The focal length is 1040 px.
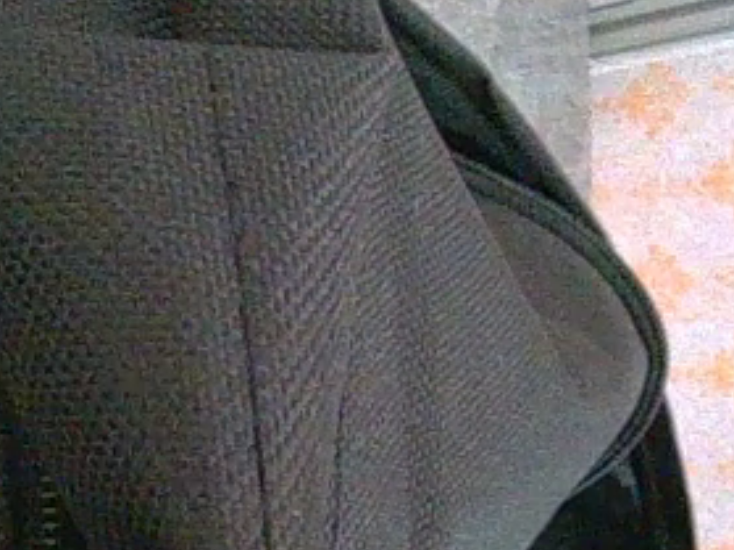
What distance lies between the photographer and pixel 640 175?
84.6 centimetres

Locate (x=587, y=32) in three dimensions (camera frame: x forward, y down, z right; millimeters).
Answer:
(823, -178, 162)

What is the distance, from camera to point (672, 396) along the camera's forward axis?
81.2cm

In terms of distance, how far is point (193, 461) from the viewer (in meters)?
0.073

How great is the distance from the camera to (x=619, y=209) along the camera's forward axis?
2.796 ft

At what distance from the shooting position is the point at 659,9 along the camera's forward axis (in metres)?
0.824

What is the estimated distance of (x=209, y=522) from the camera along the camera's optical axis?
72mm

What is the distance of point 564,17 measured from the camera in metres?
0.789

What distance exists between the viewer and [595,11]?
2.760 feet

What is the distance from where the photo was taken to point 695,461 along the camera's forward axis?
0.799 m

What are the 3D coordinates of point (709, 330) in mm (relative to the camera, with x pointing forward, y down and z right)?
(804, 43, 252)
